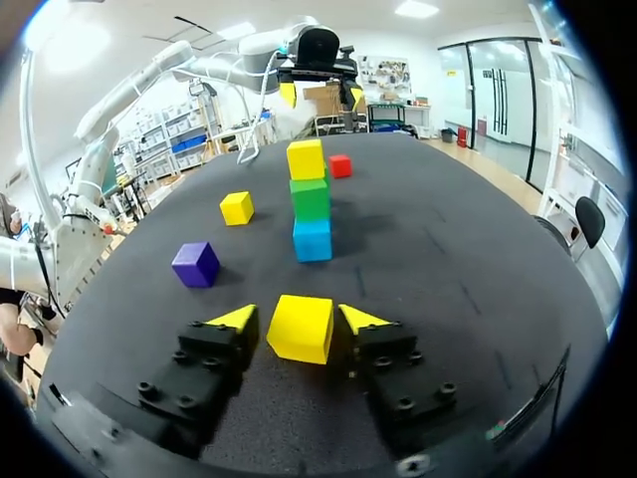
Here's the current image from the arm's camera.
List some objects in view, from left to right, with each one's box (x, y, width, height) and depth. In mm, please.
white shelving unit: [120, 97, 97, 83]; 3665 mm
purple cube: [172, 242, 48, 46]; 155 mm
green cube: [290, 179, 40, 43]; 167 mm
blue cube: [293, 219, 39, 44]; 173 mm
cardboard box: [304, 84, 63, 32]; 3224 mm
red cube: [329, 154, 23, 24]; 323 mm

